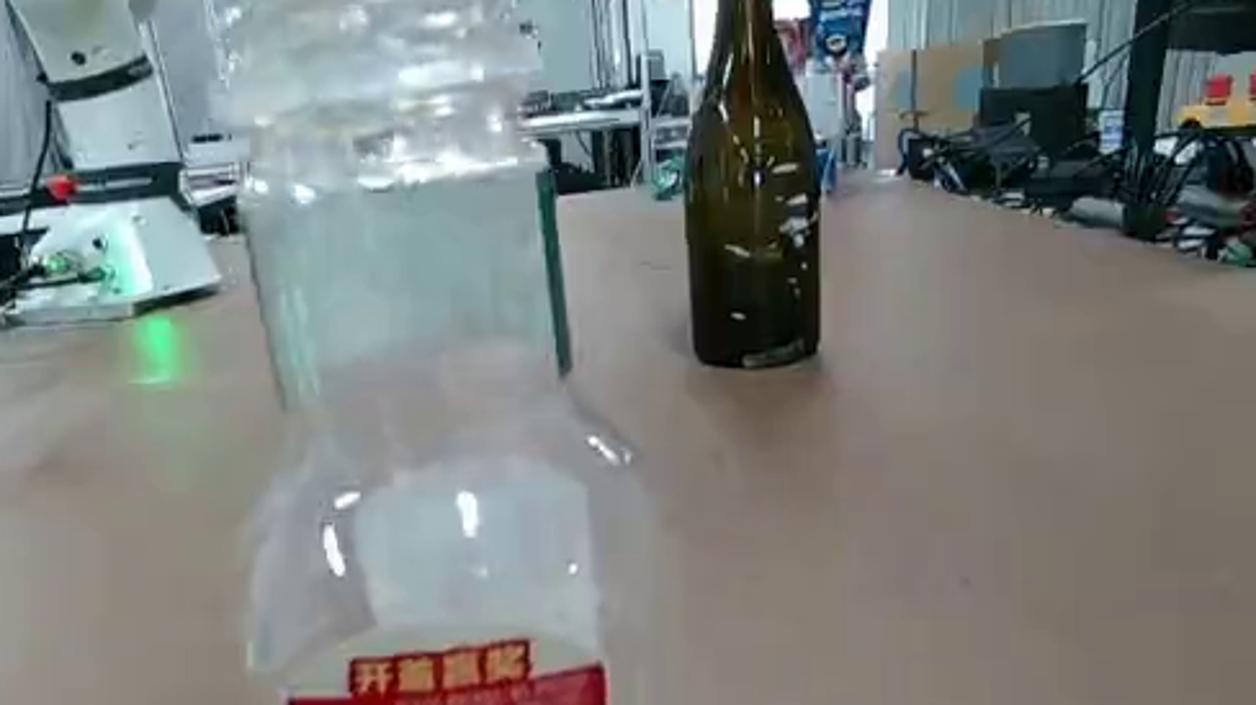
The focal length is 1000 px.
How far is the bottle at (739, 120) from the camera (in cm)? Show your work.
True size: about 7.0 cm
Edges: (693, 122), (806, 119)
Size in pixels = sqrt((806 - 693)^2 + (122 - 119)^2) = 113 px
Distance = focal length * true size / size in pixels = 1000 * 7.0 / 113 = 61.9 cm
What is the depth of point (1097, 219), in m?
1.015
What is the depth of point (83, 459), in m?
0.617
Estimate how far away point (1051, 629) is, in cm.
33.0
